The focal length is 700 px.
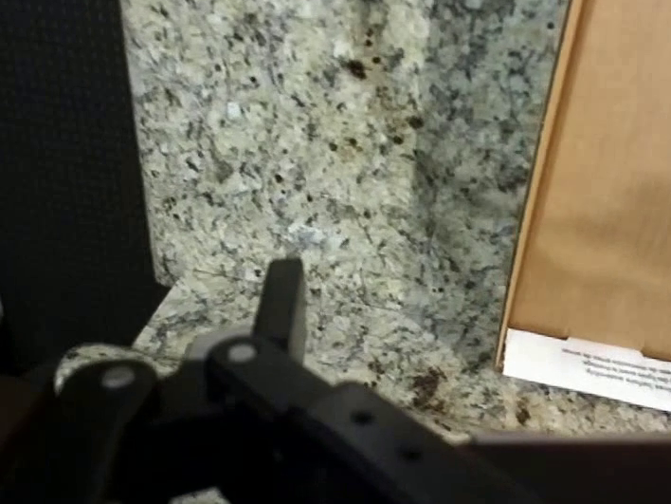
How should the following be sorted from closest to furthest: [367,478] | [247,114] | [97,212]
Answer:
1. [367,478]
2. [247,114]
3. [97,212]

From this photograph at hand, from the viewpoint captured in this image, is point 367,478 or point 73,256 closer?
point 367,478

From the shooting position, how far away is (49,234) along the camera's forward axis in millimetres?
601

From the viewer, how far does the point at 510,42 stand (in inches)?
13.36

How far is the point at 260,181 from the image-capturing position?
0.433 meters

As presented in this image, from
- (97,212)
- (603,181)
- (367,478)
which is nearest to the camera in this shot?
(367,478)

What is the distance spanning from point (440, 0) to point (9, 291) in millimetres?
499

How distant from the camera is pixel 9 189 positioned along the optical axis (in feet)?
1.900

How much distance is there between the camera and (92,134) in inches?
20.60

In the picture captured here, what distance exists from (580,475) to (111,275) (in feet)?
1.863

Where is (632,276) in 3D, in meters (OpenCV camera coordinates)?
(0.166, 0.014, 0.382)

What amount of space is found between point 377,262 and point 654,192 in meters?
0.168

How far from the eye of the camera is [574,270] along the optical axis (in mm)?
390

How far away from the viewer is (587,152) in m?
0.347

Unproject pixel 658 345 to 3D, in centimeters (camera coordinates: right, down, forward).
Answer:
(19.0, 5.5, 40.5)

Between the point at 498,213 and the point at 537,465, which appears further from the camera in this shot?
the point at 498,213

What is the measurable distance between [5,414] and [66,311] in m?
0.177

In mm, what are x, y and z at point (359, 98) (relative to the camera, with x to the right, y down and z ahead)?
(14, -85, 382)

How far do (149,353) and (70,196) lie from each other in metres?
0.190

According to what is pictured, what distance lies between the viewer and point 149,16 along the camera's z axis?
0.397 m

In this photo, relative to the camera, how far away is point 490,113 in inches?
14.28

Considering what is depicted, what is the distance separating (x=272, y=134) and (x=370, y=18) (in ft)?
0.310

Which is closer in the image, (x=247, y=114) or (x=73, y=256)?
(x=247, y=114)
